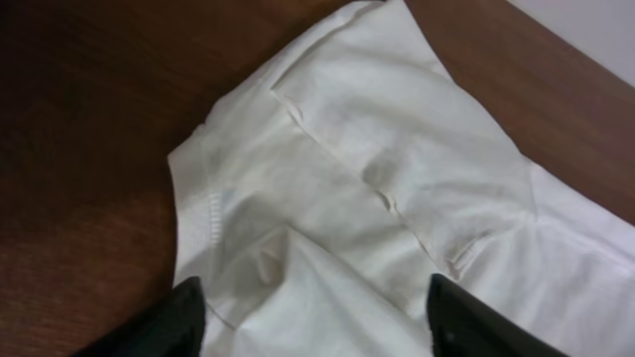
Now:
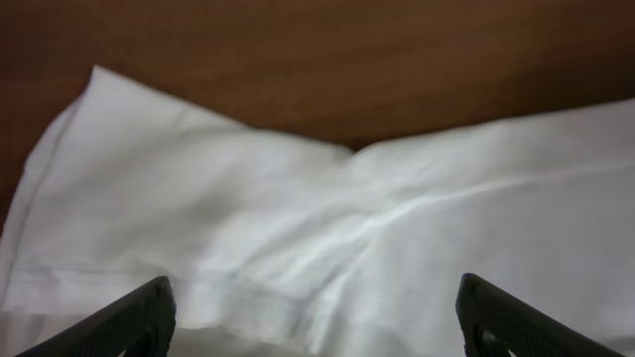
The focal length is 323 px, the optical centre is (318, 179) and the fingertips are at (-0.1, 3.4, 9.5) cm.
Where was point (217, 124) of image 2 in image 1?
[453, 85]
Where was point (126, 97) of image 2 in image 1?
[406, 25]
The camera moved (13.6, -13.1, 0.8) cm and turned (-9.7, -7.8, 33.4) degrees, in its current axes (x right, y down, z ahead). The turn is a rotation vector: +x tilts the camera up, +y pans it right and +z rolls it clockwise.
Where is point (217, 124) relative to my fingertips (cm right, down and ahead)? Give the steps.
Match in image 1: (453, 85)
Lens distortion: small
With the camera's turn undone = (453, 85) rotated by (9.7, 7.8, -33.4) degrees = (416, -66)
Parallax in x = 416 - 217 = 199 px
Pixels from centre = 416 - 318 = 98 px
Depth = (focal length * move right - pixels from centre * move ahead) / parallax = (323 * 13.6 - 98 * 0.8) / 199 = (4392.8 - 78.4) / 199 = 4314.4 / 199 = 21.7 cm
Right of the camera = (x - centre x) * depth / focal length = (217 - 318) * 21.7 / 323 = -6.8 cm
Down from the camera = (y - centre y) * depth / focal length = (124 - 179) * 21.7 / 323 = -3.7 cm
From the fingertips = (right, down, depth) - fingertips = (-6.8, -3.7, 21.7) - (-0.1, 3.4, 9.5) = (-6.7, -7.1, 12.2) cm
Between the fingers? no
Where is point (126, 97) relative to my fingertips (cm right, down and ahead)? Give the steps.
Match in image 1: (406, 25)
Lens distortion: small
With the camera's turn undone = (406, 25) rotated by (9.7, 7.8, -33.4) degrees = (333, -93)
Parallax in x = 333 - 126 = 207 px
Pixels from centre = 333 - 318 = 15 px
Depth = (focal length * move right - pixels from centre * move ahead) / parallax = (323 * 13.6 - 15 * 0.8) / 207 = (4392.8 - 12) / 207 = 4380.8 / 207 = 21.2 cm
Right of the camera ≈ -12.8 cm
Down from the camera ≈ -5.4 cm
From the fingertips = (right, down, depth) - fingertips = (-12.8, -5.4, 21.2) - (-0.1, 3.4, 9.5) = (-12.7, -8.8, 11.7) cm
Between the fingers? no
